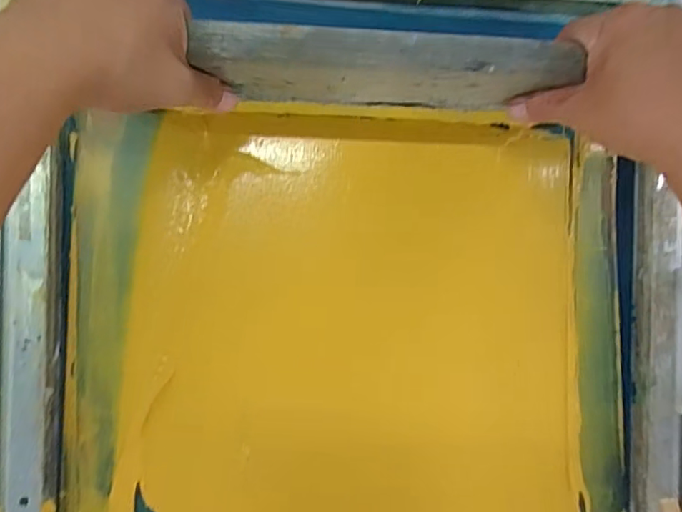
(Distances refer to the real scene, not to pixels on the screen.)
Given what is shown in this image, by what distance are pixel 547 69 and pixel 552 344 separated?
232 mm

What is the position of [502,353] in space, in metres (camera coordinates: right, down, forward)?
(0.140, 0.085, 0.459)

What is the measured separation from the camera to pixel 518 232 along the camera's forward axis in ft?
1.464

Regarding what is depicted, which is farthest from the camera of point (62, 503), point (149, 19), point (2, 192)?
point (62, 503)

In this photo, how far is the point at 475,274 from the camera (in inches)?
18.06

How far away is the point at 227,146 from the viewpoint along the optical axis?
423 millimetres

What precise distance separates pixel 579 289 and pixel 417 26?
0.262 metres

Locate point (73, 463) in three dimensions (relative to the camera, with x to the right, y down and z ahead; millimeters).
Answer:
(-209, 162, 413)

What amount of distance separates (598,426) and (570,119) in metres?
0.271

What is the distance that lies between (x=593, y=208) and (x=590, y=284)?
0.215ft

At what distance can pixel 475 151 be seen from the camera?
44.3 cm

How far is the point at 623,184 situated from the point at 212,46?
356 millimetres

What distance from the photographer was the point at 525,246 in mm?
446

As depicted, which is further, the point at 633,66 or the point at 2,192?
the point at 633,66

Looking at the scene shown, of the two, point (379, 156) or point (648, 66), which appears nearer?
point (648, 66)

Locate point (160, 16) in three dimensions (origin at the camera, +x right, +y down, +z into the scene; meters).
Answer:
(-0.097, -0.129, 0.284)

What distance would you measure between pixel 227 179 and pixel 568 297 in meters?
0.301

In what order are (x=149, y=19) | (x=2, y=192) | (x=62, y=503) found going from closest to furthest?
1. (x=2, y=192)
2. (x=149, y=19)
3. (x=62, y=503)

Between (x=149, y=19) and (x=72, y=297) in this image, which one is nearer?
(x=149, y=19)

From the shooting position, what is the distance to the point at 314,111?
1.400 ft

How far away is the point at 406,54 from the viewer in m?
0.319

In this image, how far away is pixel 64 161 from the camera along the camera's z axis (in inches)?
16.07

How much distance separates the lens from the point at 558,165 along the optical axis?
0.446 metres
